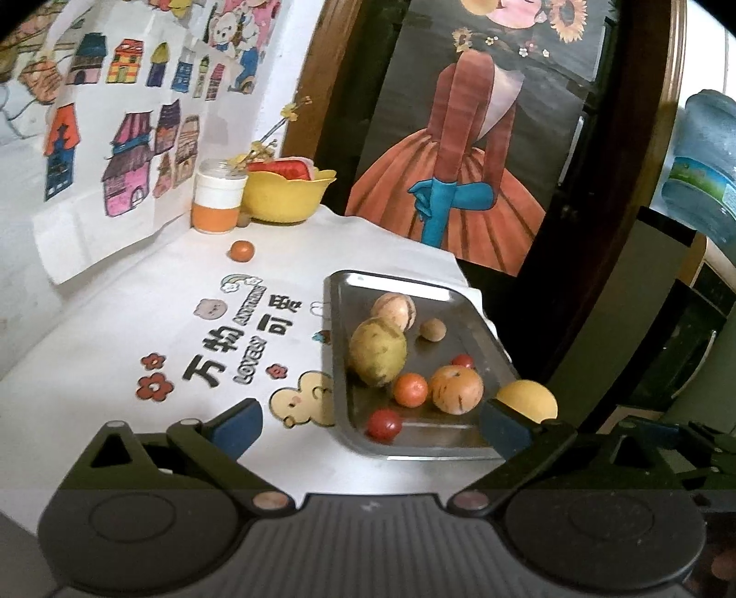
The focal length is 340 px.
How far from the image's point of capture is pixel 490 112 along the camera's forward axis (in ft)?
2.585

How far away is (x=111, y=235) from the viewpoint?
10.57 inches

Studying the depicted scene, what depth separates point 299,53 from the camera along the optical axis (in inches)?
21.86

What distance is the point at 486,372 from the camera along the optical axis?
362 mm

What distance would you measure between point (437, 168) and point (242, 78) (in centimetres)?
59.5

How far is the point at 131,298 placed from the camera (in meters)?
0.290

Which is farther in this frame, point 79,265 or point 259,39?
point 259,39

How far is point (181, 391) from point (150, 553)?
0.215m

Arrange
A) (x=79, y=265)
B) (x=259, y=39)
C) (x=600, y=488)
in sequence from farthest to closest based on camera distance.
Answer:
1. (x=259, y=39)
2. (x=79, y=265)
3. (x=600, y=488)

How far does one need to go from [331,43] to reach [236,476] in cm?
78.1

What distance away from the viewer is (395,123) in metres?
0.820

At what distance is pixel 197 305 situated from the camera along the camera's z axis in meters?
0.321

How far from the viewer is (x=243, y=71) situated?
0.442 meters

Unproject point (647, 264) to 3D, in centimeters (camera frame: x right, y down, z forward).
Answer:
(68.2, -13.4, 62.8)

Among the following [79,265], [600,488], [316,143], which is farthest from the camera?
[316,143]

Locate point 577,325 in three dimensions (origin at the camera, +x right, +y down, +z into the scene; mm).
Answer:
(602, 20, 867)

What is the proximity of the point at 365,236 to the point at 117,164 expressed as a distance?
47.7 centimetres

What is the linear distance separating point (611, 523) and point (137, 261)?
459 mm

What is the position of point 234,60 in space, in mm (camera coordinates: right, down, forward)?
(-214, -404, 389)

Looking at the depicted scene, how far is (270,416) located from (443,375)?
5.72 inches

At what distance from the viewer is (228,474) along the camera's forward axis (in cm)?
6.6

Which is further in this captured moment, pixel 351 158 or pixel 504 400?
pixel 351 158

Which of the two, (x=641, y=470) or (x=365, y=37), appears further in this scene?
(x=365, y=37)
